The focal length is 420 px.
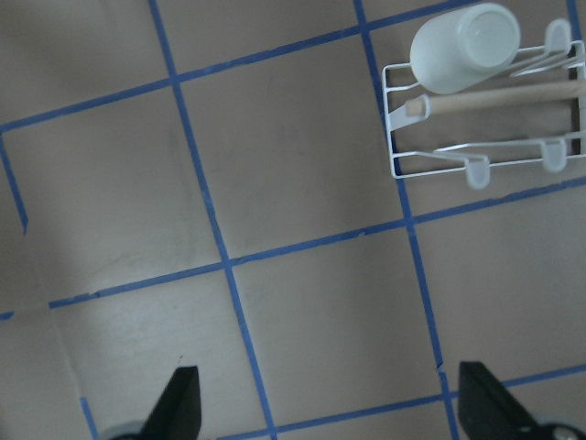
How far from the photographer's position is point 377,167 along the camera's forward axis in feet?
1.71

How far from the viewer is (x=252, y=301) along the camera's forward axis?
21.72 inches

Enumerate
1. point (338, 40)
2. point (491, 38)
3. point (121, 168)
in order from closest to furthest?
point (491, 38), point (338, 40), point (121, 168)

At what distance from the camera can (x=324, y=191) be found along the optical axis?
52.8 cm

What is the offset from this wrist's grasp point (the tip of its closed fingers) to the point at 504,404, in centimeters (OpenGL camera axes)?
(4.6, 0.8, 4.3)

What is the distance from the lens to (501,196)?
518 millimetres

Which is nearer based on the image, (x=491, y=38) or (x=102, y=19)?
(x=491, y=38)

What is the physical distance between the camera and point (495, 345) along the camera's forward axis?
1.786ft

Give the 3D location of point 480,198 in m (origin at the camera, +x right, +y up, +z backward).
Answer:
(0.223, 0.023, -0.520)

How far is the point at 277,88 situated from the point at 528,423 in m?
0.46

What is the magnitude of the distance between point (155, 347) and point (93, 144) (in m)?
0.28

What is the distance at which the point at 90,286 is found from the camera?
0.56 metres

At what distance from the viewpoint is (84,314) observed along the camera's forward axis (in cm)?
56.5

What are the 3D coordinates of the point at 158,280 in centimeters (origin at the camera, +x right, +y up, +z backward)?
(-18.2, -8.3, -55.4)

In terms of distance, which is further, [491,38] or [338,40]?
[338,40]

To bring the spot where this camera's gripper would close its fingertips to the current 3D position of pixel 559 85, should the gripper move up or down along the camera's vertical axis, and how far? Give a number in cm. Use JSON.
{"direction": "up", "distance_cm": 16.5}

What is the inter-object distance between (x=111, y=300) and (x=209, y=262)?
143mm

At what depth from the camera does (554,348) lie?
54.1cm

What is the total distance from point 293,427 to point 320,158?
0.36 meters

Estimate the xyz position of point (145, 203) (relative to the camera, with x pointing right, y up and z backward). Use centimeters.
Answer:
(-19.6, 1.8, -54.1)

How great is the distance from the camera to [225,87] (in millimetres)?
517

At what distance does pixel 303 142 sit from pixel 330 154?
0.121ft

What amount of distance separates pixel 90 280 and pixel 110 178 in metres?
0.14

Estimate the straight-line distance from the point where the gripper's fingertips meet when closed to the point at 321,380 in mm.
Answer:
433

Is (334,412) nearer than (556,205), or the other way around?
(556,205)

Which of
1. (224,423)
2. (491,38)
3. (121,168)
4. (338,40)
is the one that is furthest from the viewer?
(224,423)

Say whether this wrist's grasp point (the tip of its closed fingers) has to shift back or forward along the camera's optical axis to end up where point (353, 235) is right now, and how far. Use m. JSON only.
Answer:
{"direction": "forward", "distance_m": 0.374}
